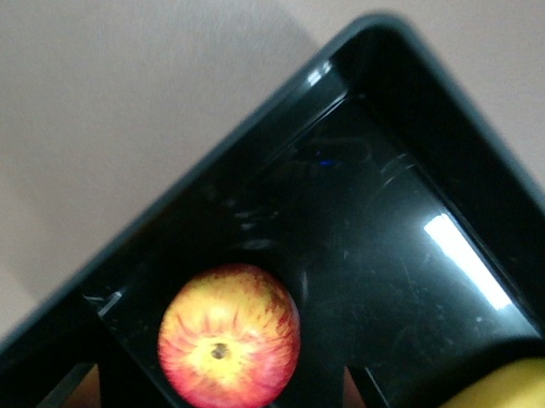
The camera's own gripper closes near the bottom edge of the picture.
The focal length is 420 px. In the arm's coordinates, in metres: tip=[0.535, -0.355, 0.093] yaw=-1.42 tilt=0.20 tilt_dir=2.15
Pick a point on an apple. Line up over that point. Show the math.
Apple: pixel (228, 354)
Where the gripper would land: (238, 352)
Offset right in the image ≈ -0.005 m
Offset up in the image ≈ -0.001 m
Image right, in the arm's axes = (cos(yaw), sin(yaw)) = (cos(-1.42), sin(-1.42)) = (0.150, -0.989)
Image up, in the arm's axes = (-sin(yaw), cos(yaw)) = (0.989, 0.150)
Move = offset right · image right + offset up · image up = -0.005 · (0.150, -0.989) + (-0.001) · (0.989, 0.150) = (-0.002, 0.005) m
Goal = tip + move = (0.535, -0.355) + (-0.002, 0.005) = (0.533, -0.350) m
Length of the move = √((-0.002)² + 0.005²) = 0.005 m
Lined up to begin with (within 0.02 m)? 0.005 < 0.02, so yes
